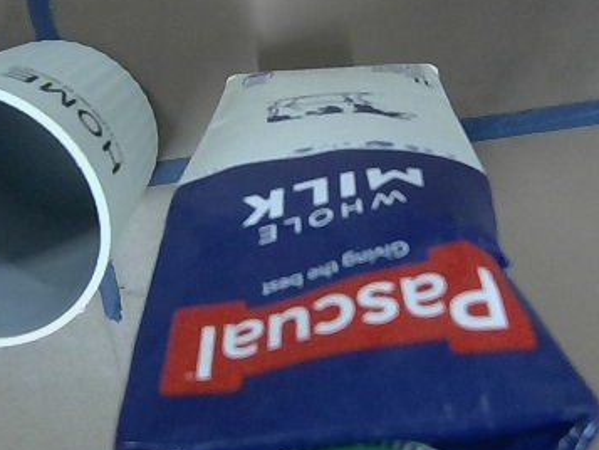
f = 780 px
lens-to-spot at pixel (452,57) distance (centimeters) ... 30.1
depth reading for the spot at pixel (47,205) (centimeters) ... 32.3
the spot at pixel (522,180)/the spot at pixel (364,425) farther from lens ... spot at pixel (522,180)
